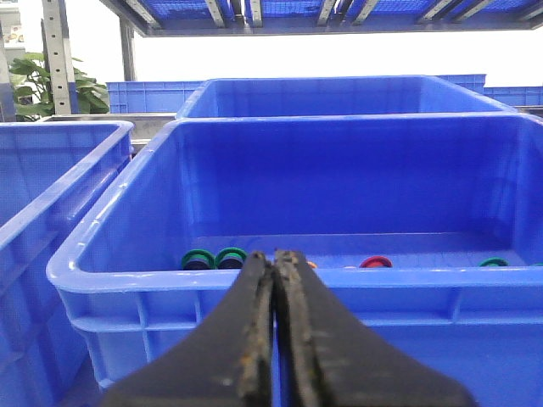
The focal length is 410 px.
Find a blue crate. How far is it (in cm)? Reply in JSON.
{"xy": [379, 95], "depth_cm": 80.9}
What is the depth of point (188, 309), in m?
0.22
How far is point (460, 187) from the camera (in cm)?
52.7
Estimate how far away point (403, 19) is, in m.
2.07
